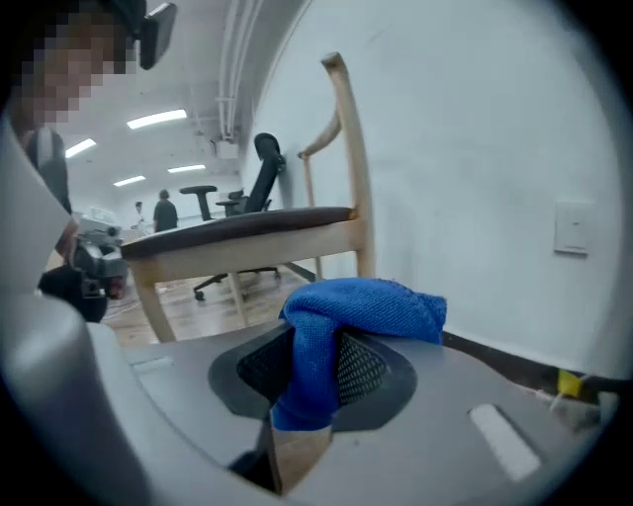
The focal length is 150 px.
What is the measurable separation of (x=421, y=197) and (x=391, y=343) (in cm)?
40.2

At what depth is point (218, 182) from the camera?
16.009ft

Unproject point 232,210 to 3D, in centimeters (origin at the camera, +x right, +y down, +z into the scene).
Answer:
(-82.7, -39.3, 135.2)

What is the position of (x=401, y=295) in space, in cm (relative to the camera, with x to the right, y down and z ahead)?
(4.9, 2.6, 7.8)

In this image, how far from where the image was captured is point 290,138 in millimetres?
943

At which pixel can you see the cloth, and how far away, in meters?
(366, 301), 0.079 meters

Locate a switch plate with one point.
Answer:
(574, 228)

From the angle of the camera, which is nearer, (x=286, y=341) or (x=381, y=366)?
(x=381, y=366)

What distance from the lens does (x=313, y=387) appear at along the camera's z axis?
80mm

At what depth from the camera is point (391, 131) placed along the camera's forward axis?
0.351m

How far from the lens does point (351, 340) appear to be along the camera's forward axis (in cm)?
7.7

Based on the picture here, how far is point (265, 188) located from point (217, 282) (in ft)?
3.196

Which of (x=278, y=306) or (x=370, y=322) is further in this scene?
(x=278, y=306)

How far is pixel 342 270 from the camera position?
2.314 feet

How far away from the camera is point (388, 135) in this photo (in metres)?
0.365

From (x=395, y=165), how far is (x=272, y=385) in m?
0.522

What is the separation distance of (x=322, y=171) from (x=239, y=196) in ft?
7.198

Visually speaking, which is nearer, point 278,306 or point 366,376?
point 366,376

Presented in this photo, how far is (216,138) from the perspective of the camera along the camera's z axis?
2.981 meters
